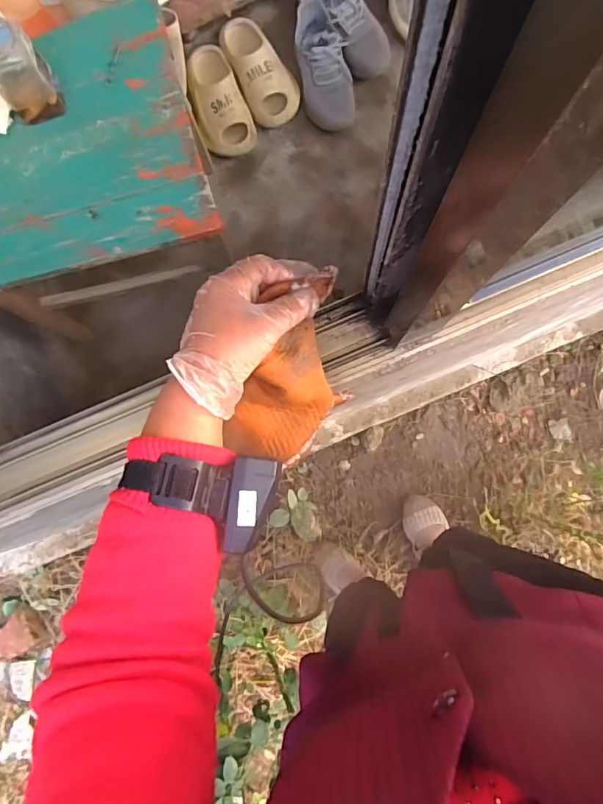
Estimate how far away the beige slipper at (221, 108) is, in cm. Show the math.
Edges: (195, 48), (238, 156)
True size across the view ≈ 27.0 cm
Size in pixels = √((238 - 195)² + (156 - 48)²) = 116 px
Focal length ≈ 480 px
Distance from the camera = focal length · true size / size in pixels = 480 · 27.0 / 116 = 111.7 cm
